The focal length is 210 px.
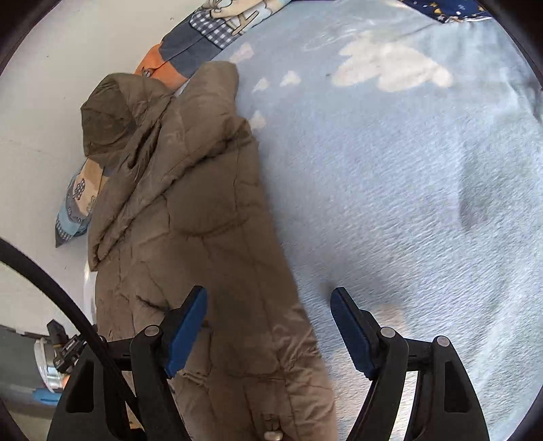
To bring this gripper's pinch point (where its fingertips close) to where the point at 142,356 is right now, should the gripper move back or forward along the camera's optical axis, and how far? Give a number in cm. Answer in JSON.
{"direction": "back", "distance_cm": 7.4}

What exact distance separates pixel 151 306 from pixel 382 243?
21.6 cm

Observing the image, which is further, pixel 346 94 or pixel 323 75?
pixel 323 75

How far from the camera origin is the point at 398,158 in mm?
117

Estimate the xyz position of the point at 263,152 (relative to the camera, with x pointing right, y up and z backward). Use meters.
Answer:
(-0.005, 0.079, -0.194)

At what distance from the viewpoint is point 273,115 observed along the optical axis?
0.200m

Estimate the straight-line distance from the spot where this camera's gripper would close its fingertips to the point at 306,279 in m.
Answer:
0.027

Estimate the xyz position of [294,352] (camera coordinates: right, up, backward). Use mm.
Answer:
(17, -76, -117)

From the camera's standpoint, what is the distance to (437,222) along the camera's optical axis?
0.095m

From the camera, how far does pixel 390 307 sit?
101 millimetres

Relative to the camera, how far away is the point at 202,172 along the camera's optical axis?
7.65 inches

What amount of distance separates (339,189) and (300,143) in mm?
61

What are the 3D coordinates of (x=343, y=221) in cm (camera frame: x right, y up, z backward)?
(5.0, 0.8, -13.3)

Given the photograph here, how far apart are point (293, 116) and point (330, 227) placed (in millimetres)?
121

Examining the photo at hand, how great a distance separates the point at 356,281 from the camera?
0.386 ft

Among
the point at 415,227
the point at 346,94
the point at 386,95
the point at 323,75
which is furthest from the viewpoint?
the point at 323,75

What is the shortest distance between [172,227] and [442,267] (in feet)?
0.744

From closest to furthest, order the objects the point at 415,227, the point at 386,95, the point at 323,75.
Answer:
1. the point at 415,227
2. the point at 386,95
3. the point at 323,75

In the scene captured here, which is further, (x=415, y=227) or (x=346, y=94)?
(x=346, y=94)

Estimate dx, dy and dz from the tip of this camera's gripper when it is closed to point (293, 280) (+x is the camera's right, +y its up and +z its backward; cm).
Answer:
(1.7, 0.3, -1.3)

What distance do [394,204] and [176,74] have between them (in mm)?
606

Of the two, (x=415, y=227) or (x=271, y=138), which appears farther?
(x=271, y=138)

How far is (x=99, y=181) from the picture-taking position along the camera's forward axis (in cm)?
63.6

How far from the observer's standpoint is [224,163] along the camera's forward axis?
188mm

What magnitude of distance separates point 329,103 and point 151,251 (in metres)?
0.239

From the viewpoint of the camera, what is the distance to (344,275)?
0.403ft

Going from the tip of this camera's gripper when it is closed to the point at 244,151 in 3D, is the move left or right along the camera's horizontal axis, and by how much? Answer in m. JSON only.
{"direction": "left", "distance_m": 0.024}
